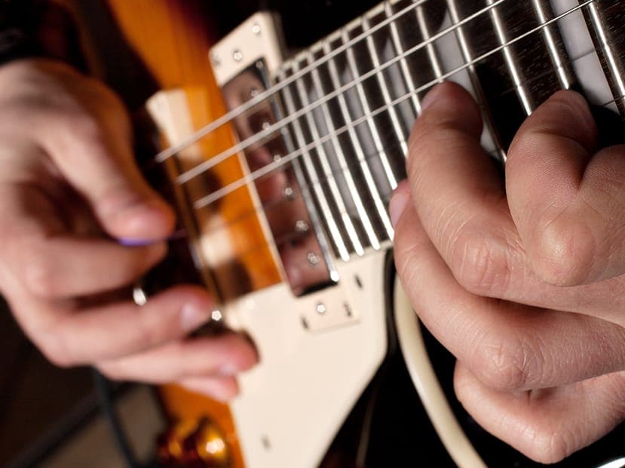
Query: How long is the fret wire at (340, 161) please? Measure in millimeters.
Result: Best guess, 54 millimeters.
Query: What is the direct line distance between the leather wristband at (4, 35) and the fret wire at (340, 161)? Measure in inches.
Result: They're about 5.9 inches apart.
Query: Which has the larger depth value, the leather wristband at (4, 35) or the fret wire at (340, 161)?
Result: It's the leather wristband.
